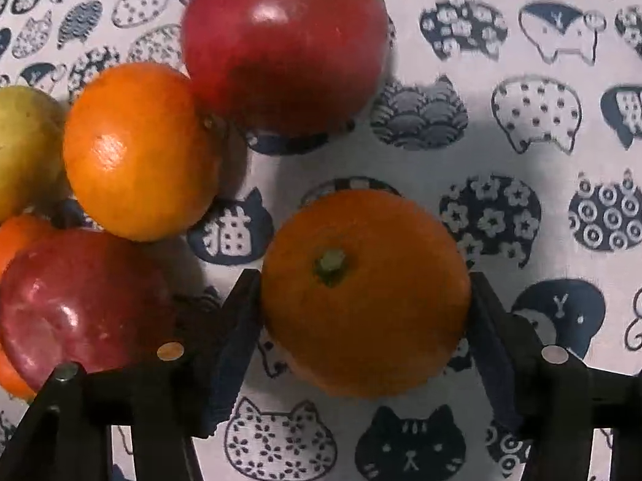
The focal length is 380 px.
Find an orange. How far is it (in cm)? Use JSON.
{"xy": [366, 281], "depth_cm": 9.0}
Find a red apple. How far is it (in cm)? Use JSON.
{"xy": [284, 41], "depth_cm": 9.8}
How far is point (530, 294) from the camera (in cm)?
12.9
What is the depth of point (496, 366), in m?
0.079
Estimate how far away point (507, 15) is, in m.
0.159
